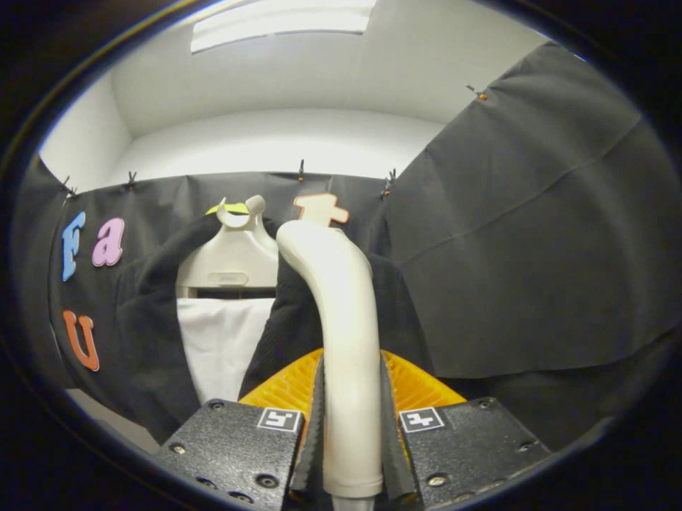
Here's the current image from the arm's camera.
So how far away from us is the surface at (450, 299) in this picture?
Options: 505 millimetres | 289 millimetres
505 millimetres
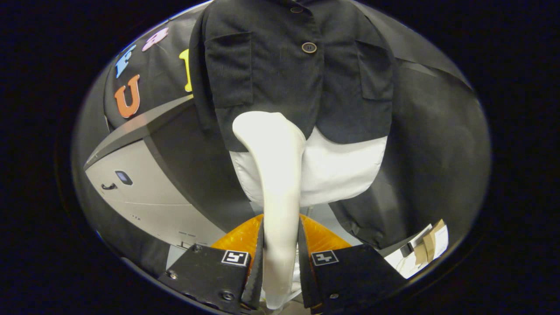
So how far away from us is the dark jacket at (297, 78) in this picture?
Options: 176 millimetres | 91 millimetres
176 millimetres
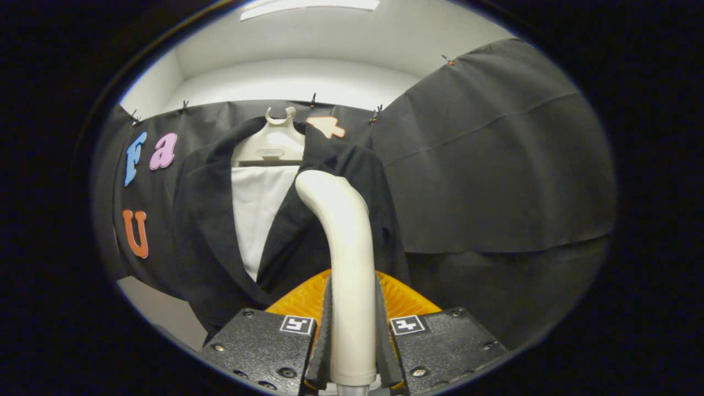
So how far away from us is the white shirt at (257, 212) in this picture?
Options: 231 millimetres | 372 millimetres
231 millimetres
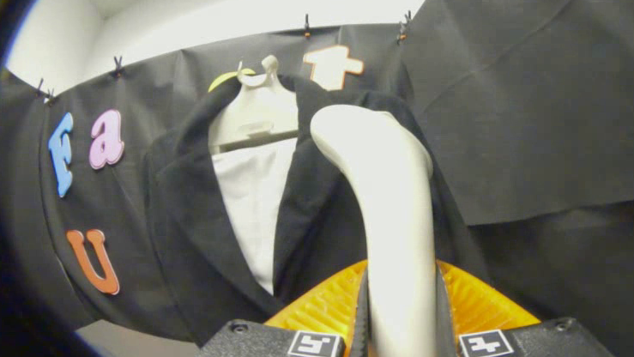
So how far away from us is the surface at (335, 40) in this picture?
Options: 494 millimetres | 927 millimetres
927 millimetres
